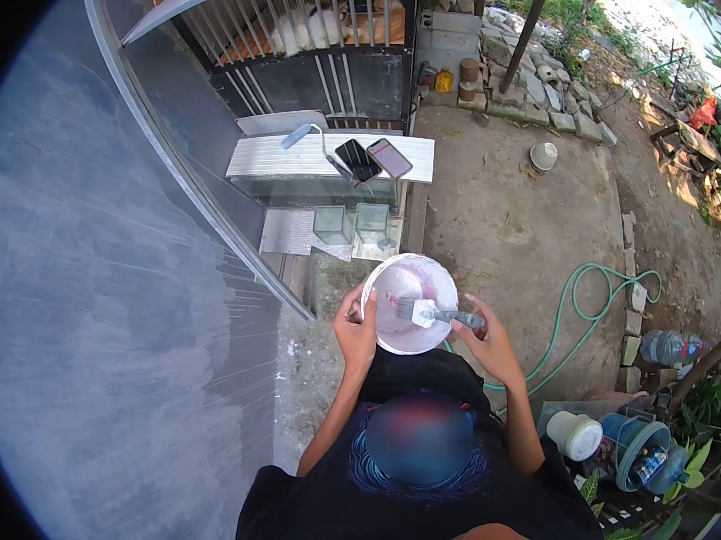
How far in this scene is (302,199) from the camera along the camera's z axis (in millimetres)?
1095

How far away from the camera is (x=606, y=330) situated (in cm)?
119.6

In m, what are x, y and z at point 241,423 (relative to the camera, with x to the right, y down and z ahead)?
(-0.564, 0.698, 1.057)

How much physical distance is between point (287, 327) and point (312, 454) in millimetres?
1124

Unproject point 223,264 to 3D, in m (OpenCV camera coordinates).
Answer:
(-0.520, -0.021, 0.963)

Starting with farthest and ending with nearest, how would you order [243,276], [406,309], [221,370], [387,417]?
[243,276] → [221,370] → [406,309] → [387,417]

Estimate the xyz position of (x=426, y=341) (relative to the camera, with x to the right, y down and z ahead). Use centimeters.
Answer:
(11.7, 12.8, 47.7)

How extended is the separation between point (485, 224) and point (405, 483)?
4.749 ft

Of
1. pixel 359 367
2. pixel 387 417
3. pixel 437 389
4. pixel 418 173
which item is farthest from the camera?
pixel 418 173

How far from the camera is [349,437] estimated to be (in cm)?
33.9

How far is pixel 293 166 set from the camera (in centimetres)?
84.2

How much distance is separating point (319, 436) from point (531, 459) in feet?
1.153

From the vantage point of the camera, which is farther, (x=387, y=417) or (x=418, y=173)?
(x=418, y=173)

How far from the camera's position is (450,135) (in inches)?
59.66

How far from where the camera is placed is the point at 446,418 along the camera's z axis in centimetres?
34.9

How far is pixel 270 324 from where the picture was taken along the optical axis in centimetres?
137.5

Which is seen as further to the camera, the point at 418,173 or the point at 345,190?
the point at 345,190

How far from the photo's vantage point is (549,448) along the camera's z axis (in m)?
0.741

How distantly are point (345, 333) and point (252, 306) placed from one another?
0.888 metres

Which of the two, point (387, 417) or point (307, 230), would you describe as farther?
point (307, 230)

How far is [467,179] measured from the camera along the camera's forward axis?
148.4 centimetres

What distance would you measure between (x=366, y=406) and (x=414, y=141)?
2.440ft

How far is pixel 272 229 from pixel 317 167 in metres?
0.469
